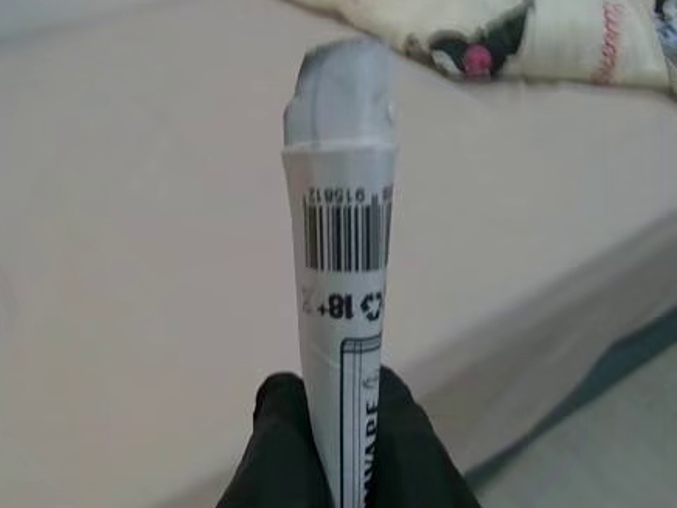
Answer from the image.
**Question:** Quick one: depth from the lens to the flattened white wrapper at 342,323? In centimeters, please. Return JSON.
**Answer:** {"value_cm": 7.9}

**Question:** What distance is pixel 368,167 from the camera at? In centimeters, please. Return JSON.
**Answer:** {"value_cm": 7.4}

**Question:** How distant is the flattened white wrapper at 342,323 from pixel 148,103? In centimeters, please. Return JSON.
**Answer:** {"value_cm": 80.2}

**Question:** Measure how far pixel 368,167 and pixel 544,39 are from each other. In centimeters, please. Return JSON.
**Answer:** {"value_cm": 88.1}

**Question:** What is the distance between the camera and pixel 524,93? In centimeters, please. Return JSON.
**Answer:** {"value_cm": 88.3}

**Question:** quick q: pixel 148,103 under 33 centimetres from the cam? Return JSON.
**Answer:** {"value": false}

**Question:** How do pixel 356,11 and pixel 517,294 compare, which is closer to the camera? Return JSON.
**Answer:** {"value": "pixel 517,294"}

